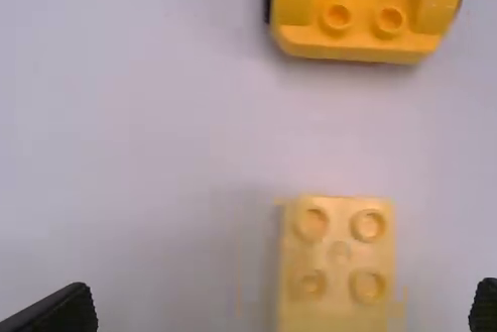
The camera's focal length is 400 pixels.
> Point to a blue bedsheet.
not in the image
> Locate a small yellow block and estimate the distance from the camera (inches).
<340, 278>, 4 in
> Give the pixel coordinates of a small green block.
small green block not found
